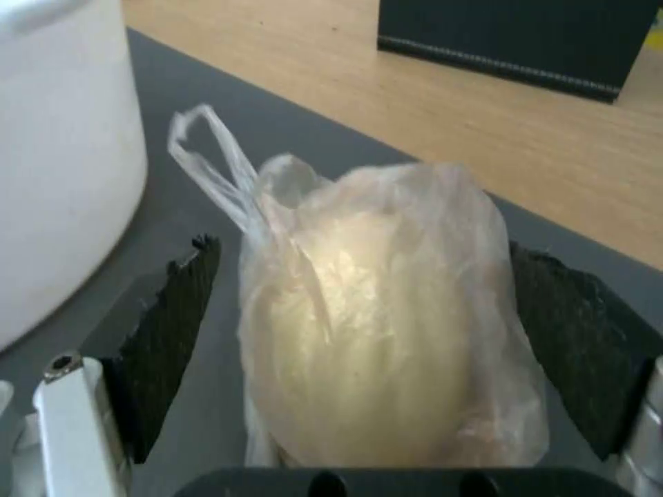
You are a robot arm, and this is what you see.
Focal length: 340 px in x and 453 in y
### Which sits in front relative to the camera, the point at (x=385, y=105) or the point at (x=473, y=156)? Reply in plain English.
The point at (x=473, y=156) is the nearer one.

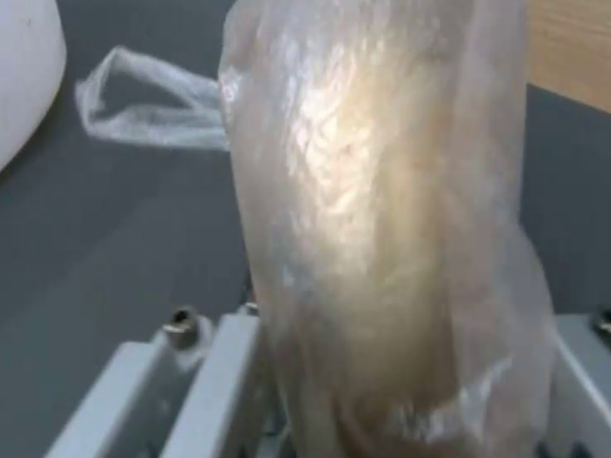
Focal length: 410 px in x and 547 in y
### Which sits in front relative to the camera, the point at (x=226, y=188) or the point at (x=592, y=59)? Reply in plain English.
The point at (x=226, y=188) is the nearer one.

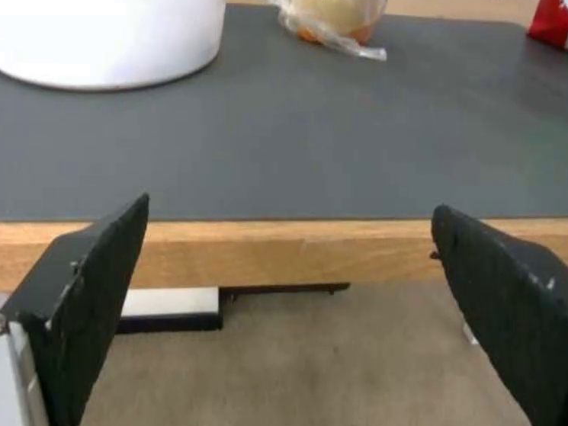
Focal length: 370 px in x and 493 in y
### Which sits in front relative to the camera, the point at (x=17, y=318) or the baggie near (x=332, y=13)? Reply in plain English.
The point at (x=17, y=318) is the nearer one.

